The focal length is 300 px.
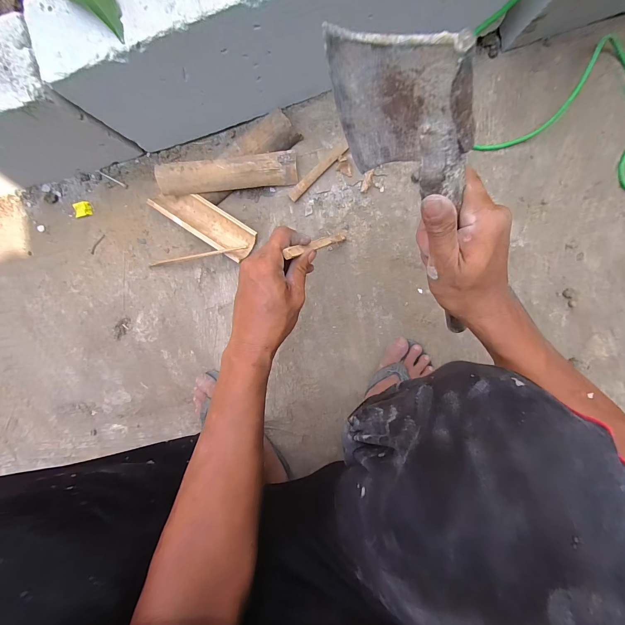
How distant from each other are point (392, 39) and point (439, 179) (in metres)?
0.088

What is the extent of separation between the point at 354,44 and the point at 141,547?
1.459ft

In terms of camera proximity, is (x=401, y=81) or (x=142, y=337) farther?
(x=142, y=337)

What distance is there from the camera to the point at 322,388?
0.574 m

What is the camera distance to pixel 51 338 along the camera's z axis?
0.621 metres

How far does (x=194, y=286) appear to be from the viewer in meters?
0.581

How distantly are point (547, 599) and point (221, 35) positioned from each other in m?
0.524

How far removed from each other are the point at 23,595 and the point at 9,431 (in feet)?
2.134

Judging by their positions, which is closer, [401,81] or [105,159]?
[401,81]

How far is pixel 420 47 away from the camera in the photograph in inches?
6.63

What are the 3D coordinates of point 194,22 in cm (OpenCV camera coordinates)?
(-12.8, -31.6, 32.9)

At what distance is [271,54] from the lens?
397 mm

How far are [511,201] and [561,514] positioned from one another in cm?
53.4

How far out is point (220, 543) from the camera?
0.796 feet

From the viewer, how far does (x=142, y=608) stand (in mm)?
223

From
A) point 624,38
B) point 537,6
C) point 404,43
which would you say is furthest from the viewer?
point 624,38

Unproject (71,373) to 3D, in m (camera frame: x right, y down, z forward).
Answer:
(-0.498, 0.125, 0.625)

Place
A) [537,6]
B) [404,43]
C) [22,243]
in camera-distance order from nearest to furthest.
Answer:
[404,43] → [537,6] → [22,243]

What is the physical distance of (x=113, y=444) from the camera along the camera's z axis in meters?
0.642

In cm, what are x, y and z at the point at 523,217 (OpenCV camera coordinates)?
(36.1, -16.2, 51.8)

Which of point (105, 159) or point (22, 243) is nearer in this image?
point (105, 159)

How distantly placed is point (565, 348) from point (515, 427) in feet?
1.797

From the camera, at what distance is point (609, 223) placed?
51.4 cm
